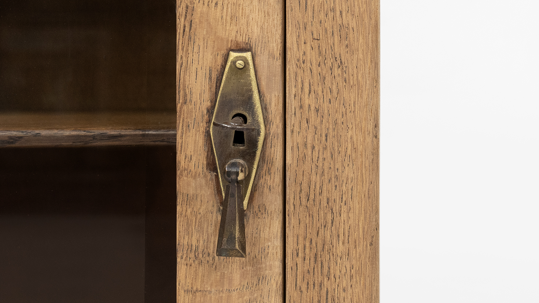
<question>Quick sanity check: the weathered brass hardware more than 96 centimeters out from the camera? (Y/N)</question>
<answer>N</answer>
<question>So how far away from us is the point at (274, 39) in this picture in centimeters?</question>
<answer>Depth: 38.6 centimeters.</answer>
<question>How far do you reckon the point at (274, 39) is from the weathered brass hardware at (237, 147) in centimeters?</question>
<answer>The distance is about 5.9 centimeters.</answer>
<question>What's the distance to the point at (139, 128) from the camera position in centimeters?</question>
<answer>The point at (139, 128) sits about 42.5 centimeters away.</answer>
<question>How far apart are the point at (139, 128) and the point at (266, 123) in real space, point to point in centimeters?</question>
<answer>About 7.8 centimeters.</answer>
